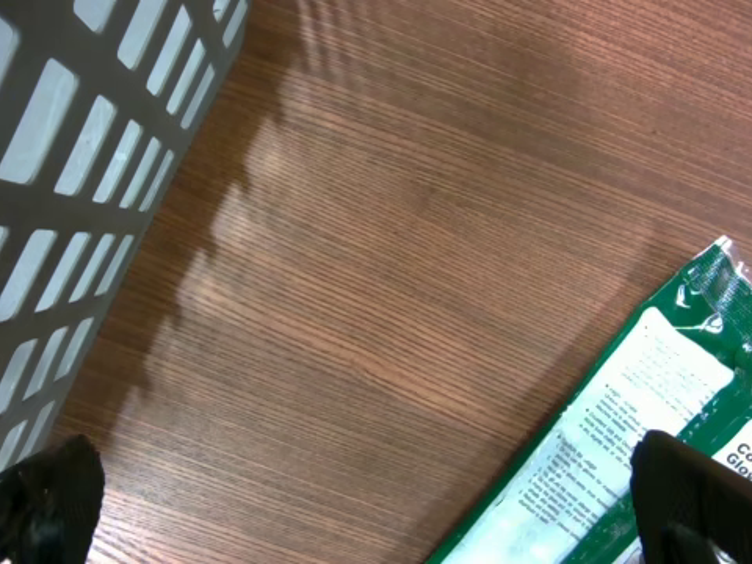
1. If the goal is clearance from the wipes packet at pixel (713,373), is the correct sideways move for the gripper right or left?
Left
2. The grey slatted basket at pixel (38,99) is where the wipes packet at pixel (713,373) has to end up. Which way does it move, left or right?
Left
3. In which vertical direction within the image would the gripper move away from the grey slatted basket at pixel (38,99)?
Down
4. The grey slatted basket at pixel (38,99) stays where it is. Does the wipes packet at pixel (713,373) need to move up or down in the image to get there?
Up
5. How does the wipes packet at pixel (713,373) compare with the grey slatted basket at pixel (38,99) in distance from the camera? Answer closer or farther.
Farther
